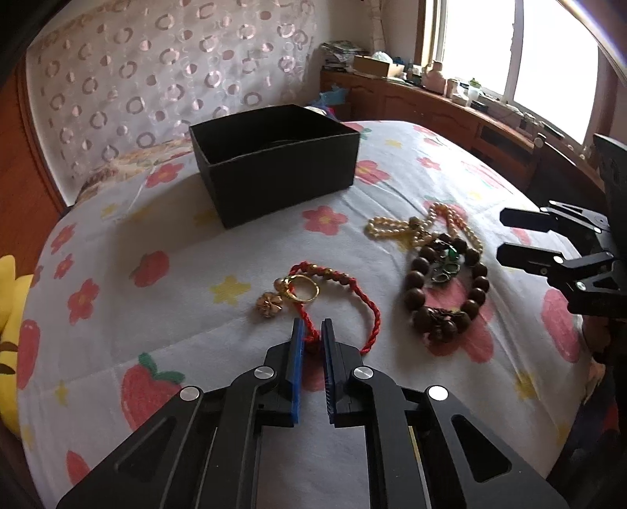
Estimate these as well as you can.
how far away is the wooden cabinet seen at (431, 105) from the camera in this shot
Answer: 106.7 cm
What's the distance to the open black box seen at (274, 156) from the camera position?
Answer: 15.7 cm
How far are the wooden cabinet seen at (431, 105) and the open black box seen at (274, 156) from each other?
Answer: 145.6 cm
Can you tell how far point (303, 450) is from the camera?
Answer: 9.0 cm
Range to point (385, 237)?
Answer: 18.0 cm
How much depth separates point (417, 408) from point (451, 159)?
Answer: 23.5 cm
Taking point (158, 266) as the closer one, how much farther is point (279, 92)?
Answer: 149.6 cm
Let me know the depth of point (136, 112).
Answer: 116.7 cm
